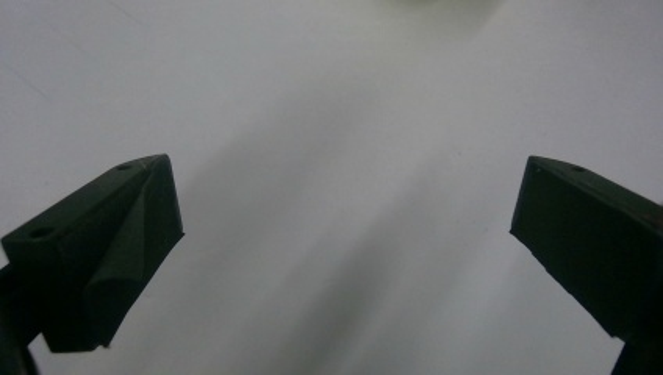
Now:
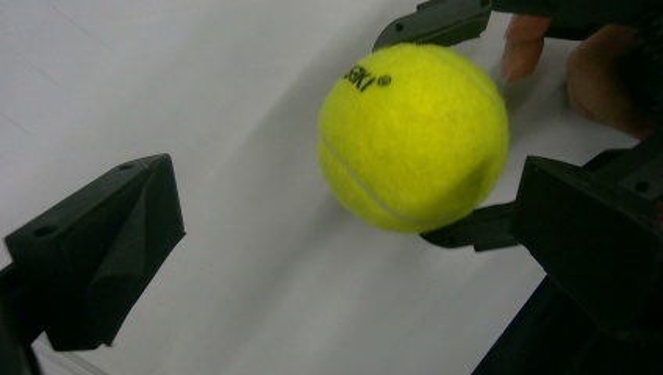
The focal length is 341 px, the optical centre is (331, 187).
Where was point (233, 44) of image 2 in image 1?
[266, 24]
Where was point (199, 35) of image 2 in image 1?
[234, 17]
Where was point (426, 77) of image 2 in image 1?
moved
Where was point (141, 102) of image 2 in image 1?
[167, 72]
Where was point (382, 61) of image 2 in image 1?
moved
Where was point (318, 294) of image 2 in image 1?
[354, 290]
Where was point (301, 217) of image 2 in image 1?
[332, 191]
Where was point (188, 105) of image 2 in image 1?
[215, 75]
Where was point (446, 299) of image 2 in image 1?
[528, 302]
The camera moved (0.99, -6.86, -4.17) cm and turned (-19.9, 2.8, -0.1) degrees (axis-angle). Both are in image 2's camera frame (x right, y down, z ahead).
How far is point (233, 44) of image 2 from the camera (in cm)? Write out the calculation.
Same point in image 1: (266, 24)
Lens distortion: small
With the camera's turn undone = (266, 24) rotated by (19.9, -2.8, 0.1) degrees = (227, -163)
Disparity in y = -163 - 44 = -207 px
Pixels from centre = -163 - 187 = -350 px
Depth = (focal length · move down - pixels from centre · move ahead) / disparity = (341 · (-6.86) - (-350) · (-4.17)) / (-207) = (-2339.26 - 1459.5) / (-207) = -3798.76 / (-207) = 18.4 cm
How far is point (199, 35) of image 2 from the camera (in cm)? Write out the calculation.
Same point in image 1: (234, 17)
Lens distortion: small
With the camera's turn undone = (234, 17) rotated by (19.9, -2.8, 0.1) degrees = (184, -177)
Disparity in y = -177 - 35 = -212 px
Pixels from centre = -177 - 187 = -364 px
Depth = (focal length · move down - pixels from centre · move ahead) / disparity = (341 · (-6.86) - (-364) · (-4.17)) / (-212) = (-2339.26 - 1517.88) / (-212) = -3857.14 / (-212) = 18.2 cm
